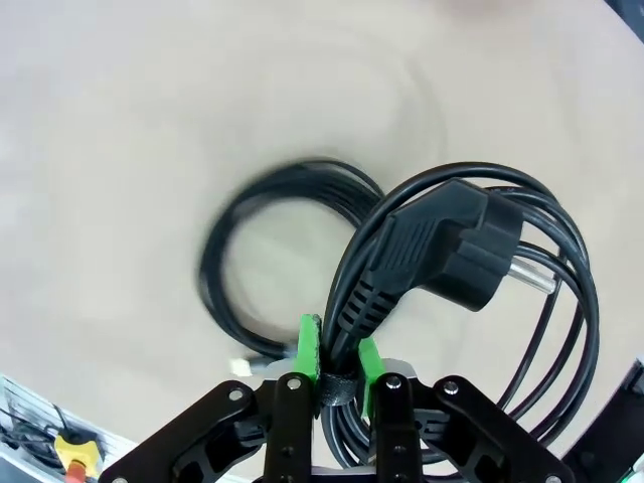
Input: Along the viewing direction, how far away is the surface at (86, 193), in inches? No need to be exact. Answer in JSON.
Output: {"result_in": 9}
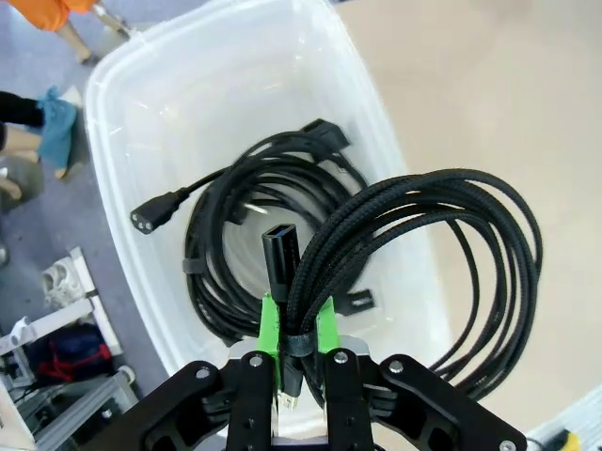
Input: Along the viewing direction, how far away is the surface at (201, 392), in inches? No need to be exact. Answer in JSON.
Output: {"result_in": 4}
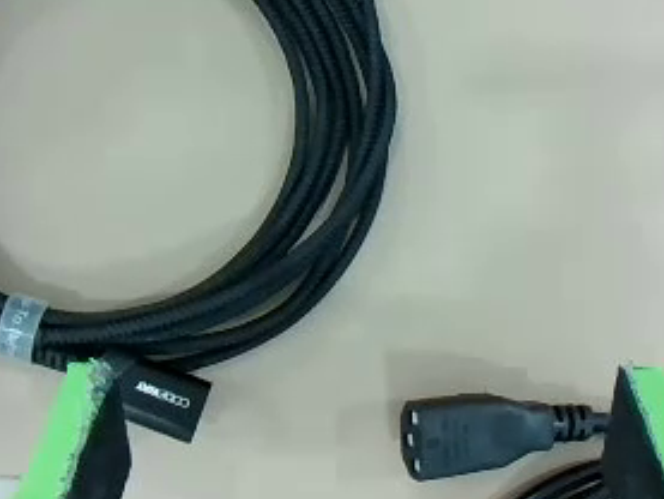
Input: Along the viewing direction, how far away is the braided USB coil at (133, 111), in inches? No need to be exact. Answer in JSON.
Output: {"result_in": 10}
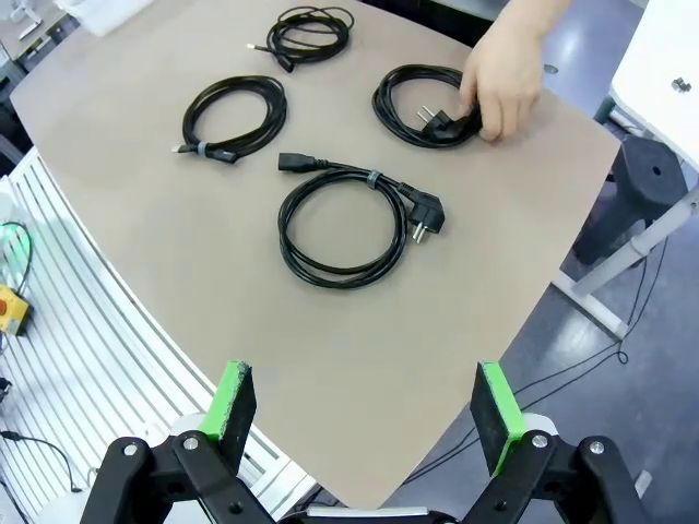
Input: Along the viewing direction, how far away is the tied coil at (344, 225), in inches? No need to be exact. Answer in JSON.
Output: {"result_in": 18}
